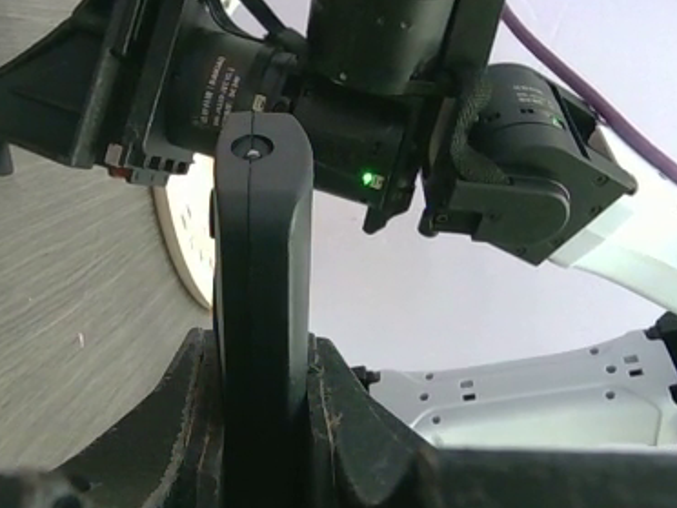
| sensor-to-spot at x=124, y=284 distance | 0.483 metres |
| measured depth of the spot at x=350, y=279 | 0.810 metres |
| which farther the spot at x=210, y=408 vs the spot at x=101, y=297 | The spot at x=101, y=297 |
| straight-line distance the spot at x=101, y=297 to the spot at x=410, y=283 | 0.430 metres |
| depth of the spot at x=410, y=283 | 0.806 metres |
